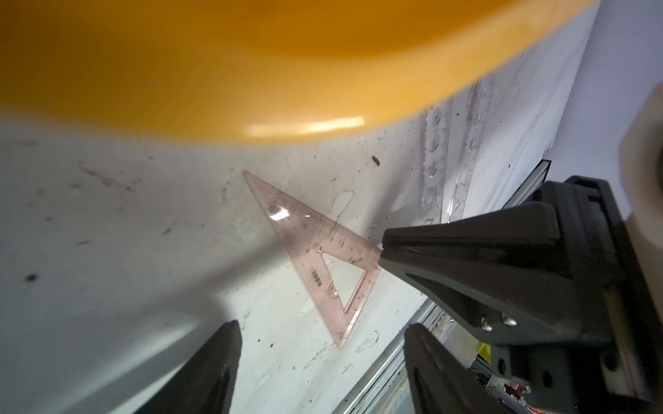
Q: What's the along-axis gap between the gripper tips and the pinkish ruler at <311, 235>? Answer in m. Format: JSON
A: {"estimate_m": 0.033}
